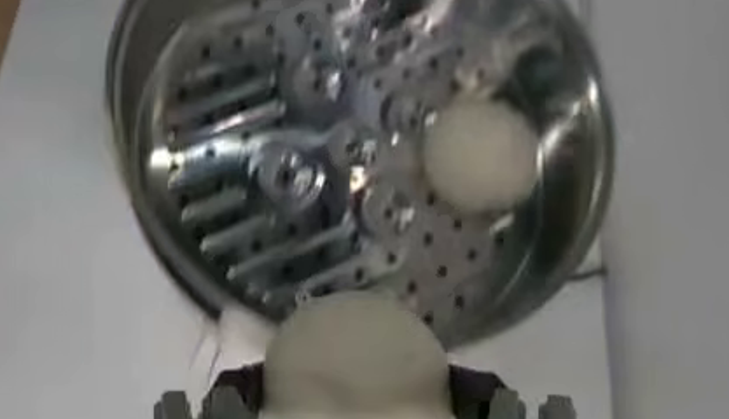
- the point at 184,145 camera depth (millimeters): 368
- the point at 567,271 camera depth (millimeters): 325
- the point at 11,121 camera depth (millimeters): 496
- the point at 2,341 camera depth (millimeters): 428
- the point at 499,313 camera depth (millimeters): 329
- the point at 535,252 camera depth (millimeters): 376
